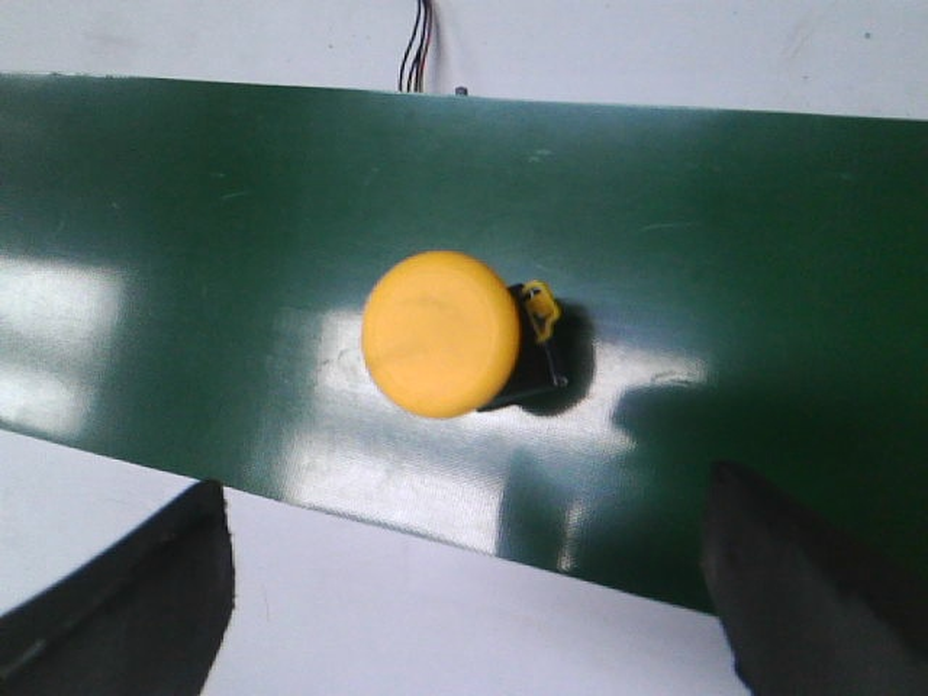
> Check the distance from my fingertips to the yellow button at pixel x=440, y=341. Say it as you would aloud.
Five centimetres
